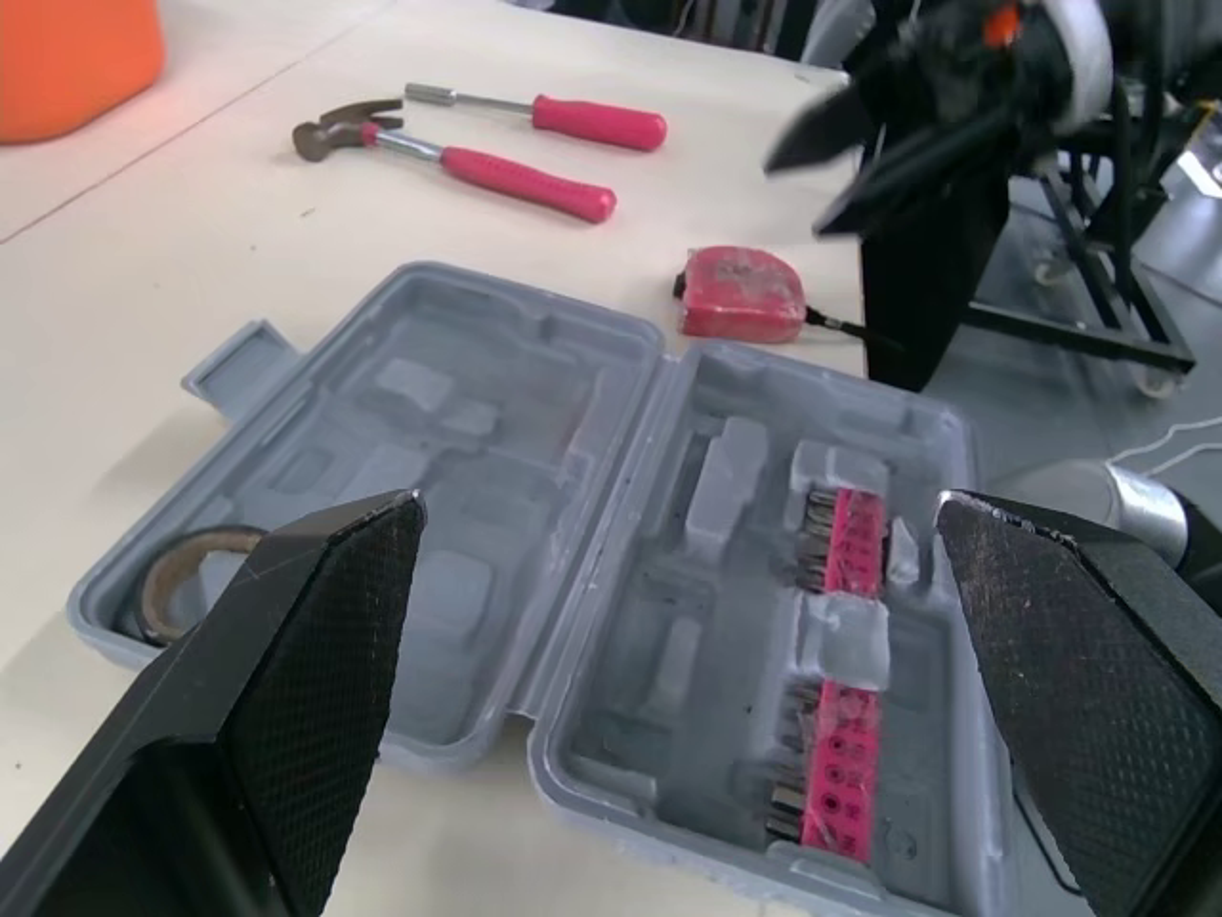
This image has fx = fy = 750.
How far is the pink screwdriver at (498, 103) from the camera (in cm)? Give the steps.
True size ≈ 17.0 cm
Edge pixels: (407, 86), (664, 135)
Size in the image = √((664 − 407)² + (135 − 86)²) = 262 px
Distance = focal length × true size ÷ size in the image = 750 × 17.0 ÷ 262 = 48.7 cm
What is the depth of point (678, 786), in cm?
19.3
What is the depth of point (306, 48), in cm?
51.7
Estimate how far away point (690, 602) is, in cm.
23.2
